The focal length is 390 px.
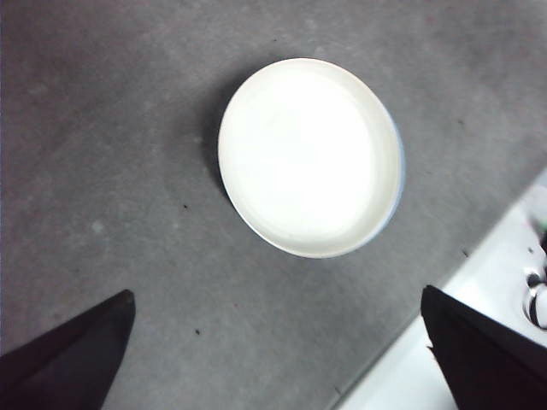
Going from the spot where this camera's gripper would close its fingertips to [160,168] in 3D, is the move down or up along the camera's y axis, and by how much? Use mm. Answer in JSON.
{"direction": "up", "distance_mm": 66}

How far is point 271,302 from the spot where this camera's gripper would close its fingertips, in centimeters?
28.2

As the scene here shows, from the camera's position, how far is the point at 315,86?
0.415 meters

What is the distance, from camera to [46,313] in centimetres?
34.2

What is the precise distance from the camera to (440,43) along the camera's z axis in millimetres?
491

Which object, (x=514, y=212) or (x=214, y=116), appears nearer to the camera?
(x=214, y=116)

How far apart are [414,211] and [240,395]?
276 millimetres

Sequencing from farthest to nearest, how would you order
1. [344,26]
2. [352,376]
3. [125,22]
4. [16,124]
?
[344,26], [352,376], [125,22], [16,124]

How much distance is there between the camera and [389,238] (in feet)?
1.457

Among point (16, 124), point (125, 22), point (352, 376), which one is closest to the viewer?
point (16, 124)

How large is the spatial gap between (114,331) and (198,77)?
340 millimetres

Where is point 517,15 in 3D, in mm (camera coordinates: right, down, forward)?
(326, -260, 531)

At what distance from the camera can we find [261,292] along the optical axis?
0.394 meters

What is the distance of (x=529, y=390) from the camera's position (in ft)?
0.248

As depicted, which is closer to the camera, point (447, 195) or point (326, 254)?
point (326, 254)

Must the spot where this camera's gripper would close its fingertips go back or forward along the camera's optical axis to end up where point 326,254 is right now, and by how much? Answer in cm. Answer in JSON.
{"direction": "forward", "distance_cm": 26.8}

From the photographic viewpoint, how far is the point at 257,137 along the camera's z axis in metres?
0.394

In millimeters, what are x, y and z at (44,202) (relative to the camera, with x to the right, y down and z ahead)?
(-211, -3, 350)

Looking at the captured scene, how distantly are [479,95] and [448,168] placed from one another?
111 millimetres

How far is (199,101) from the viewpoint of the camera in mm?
399

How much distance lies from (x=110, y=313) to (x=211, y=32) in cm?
37.2

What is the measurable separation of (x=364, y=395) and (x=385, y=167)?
24.6 centimetres

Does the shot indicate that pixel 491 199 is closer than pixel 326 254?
No

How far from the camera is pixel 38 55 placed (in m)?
0.363

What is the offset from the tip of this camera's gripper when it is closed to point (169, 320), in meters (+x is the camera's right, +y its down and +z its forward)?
(-0.105, 0.079, 0.244)

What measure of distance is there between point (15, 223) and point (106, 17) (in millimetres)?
214

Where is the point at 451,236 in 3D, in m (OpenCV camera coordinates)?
(0.206, 0.037, 0.466)
